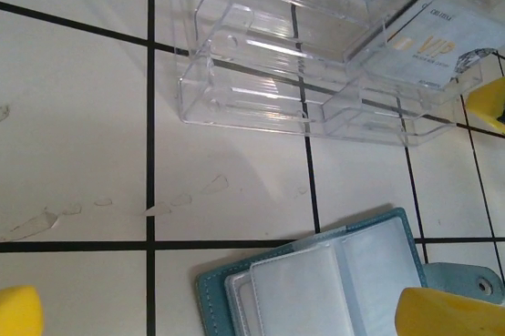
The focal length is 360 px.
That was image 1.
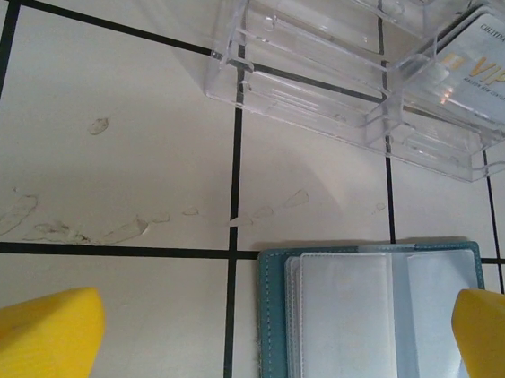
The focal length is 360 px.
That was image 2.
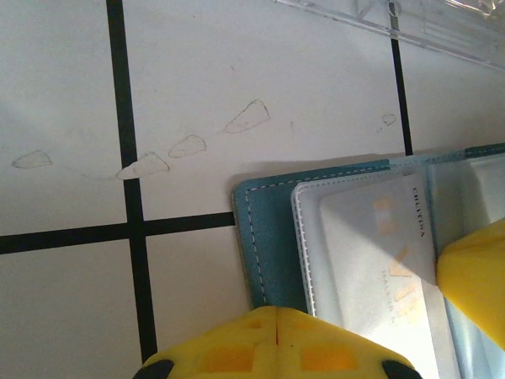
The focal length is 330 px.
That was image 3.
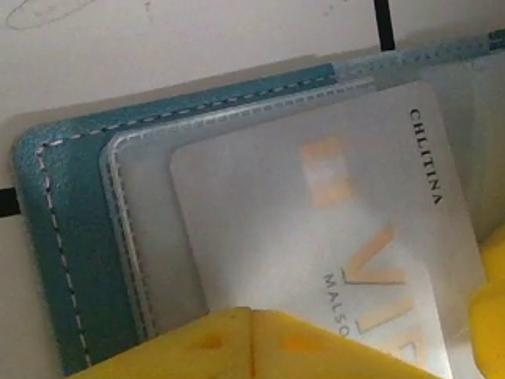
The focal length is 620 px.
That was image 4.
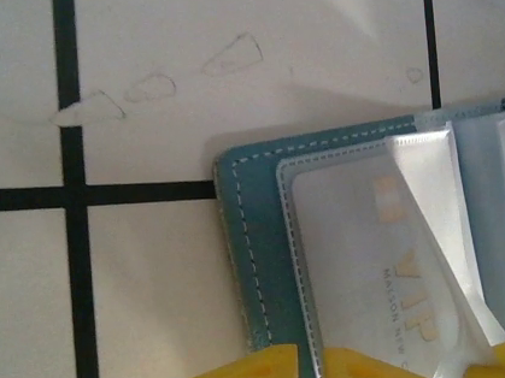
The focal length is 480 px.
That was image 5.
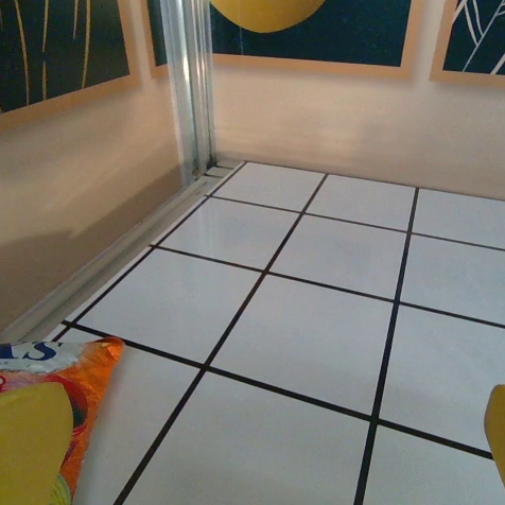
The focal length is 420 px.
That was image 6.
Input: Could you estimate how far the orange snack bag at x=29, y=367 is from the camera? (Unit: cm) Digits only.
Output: 20.2
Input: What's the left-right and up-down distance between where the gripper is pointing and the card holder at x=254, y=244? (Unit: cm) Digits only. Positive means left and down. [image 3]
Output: (0.6, -1.9)
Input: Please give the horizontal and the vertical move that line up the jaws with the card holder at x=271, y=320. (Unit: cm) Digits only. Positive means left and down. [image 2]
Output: (0.2, 5.8)
